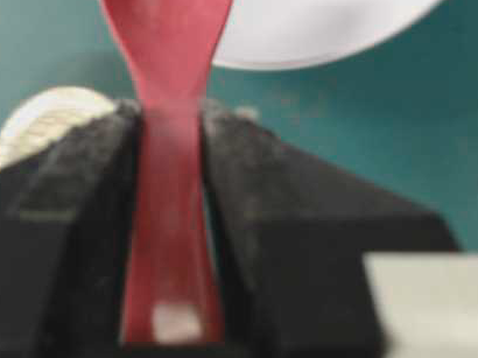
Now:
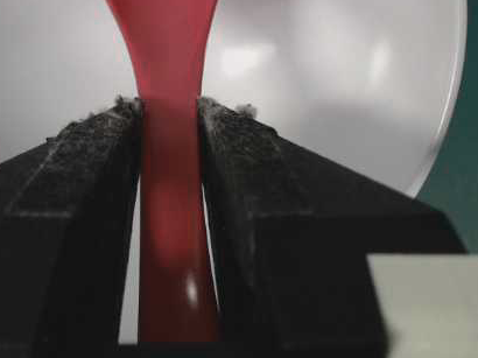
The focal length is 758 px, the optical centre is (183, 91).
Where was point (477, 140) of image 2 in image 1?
out of view
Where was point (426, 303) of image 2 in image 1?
on the gripper
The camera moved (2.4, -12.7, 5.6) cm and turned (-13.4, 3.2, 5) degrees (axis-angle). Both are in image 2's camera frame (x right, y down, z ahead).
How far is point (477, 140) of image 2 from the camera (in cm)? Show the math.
Same point in image 1: out of view, so can't triangulate
Depth by eye ~ 23.3 cm
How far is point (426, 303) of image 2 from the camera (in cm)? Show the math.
Same point in image 1: it moves with the camera, so can't triangulate
Depth by eye ~ 7.2 cm
